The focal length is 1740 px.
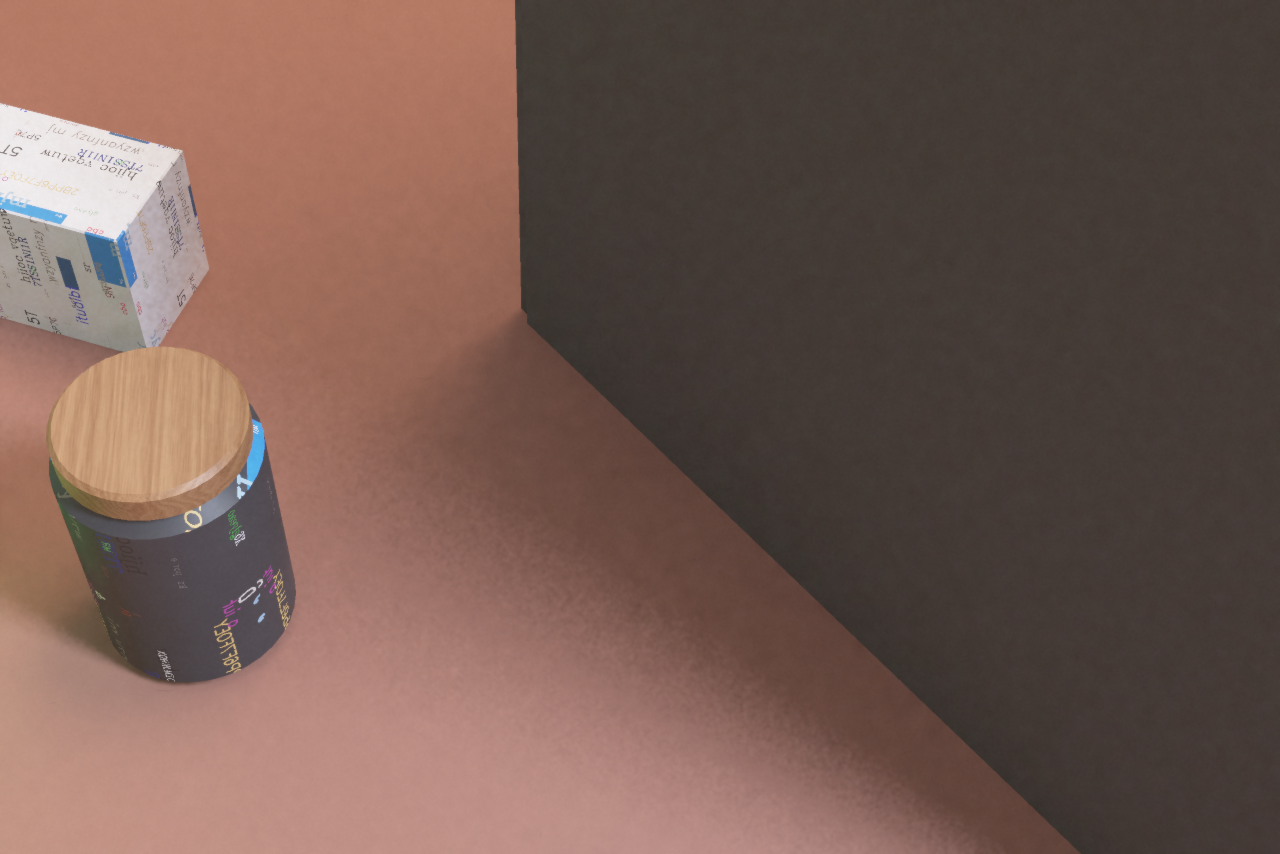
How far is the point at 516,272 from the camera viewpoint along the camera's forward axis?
2.764 feet

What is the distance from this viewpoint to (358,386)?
79.4cm

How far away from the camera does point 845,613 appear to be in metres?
0.718

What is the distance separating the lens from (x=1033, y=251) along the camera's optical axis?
1.684 feet

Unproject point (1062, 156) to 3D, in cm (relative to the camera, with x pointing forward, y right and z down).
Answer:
(48.4, 11.8, -7.5)

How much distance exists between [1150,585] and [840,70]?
189 millimetres

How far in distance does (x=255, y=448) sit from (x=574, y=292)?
18.5 centimetres

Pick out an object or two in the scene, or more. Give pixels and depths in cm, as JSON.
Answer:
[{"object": "jar", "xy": [173, 512], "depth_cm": 60.8}]

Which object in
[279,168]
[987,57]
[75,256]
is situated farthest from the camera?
[279,168]

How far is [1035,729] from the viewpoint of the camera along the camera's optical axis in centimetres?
64.7

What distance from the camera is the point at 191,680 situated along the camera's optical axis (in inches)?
27.12

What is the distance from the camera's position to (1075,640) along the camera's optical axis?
1.959 ft

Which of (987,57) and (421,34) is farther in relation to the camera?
(421,34)

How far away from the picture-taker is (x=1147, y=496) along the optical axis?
1.734 ft

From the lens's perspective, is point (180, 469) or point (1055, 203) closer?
point (1055, 203)

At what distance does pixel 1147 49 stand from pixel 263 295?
49.5 cm

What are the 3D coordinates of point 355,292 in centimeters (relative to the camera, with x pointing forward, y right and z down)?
(83.0, -13.6, -6.4)

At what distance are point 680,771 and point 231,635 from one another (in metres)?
0.183
